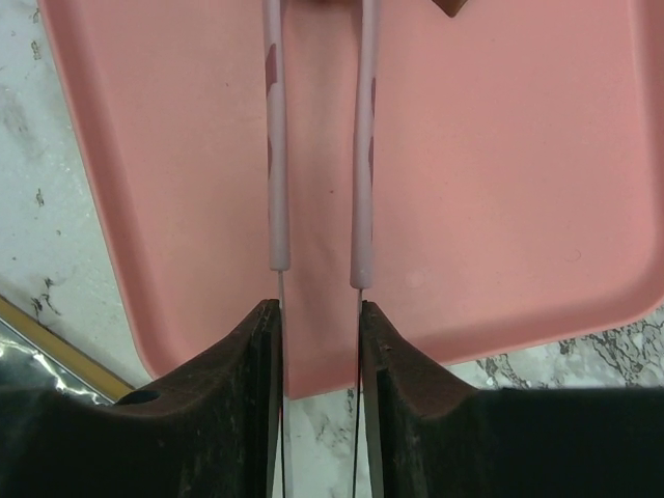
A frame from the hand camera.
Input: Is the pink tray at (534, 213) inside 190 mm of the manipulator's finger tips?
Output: Yes
